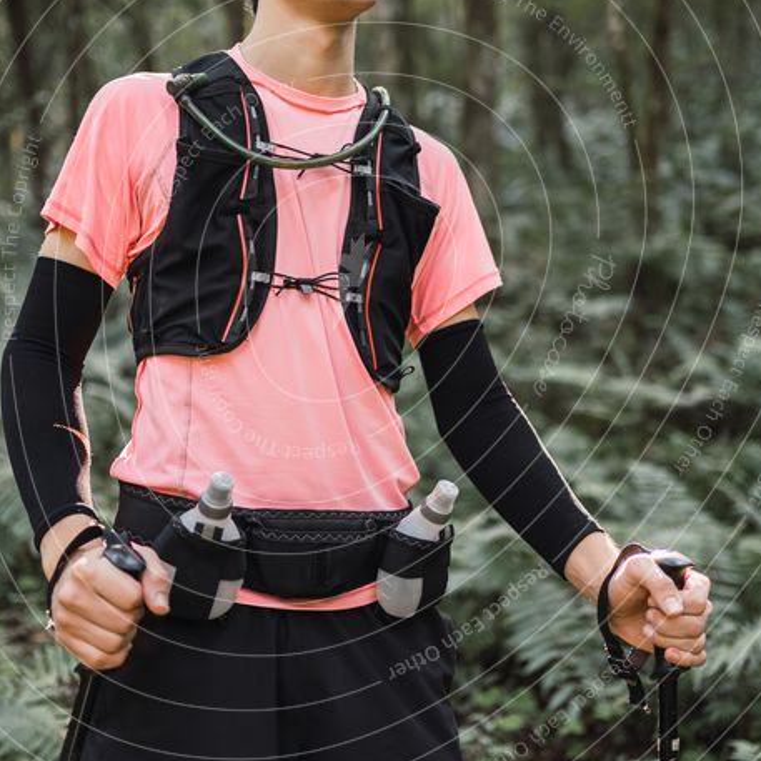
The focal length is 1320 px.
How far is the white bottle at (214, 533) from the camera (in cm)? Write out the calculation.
Opposite edges: (210, 478), (228, 612)
Physical size: about 24.9 cm
Size in the image = sqrt((228 - 210)^2 + (612 - 478)^2) = 135 px
Distance from the camera = focal length * physical size / size in the image = 1320 * 24.9 / 135 = 243.5 cm
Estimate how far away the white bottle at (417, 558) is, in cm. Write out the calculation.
Opposite edges: (434, 486), (417, 613)
Physical size: about 26.2 cm
Size in the image = sqrt((434 - 417)^2 + (613 - 486)^2) = 128 px
Distance from the camera = focal length * physical size / size in the image = 1320 * 26.2 / 128 = 270.2 cm
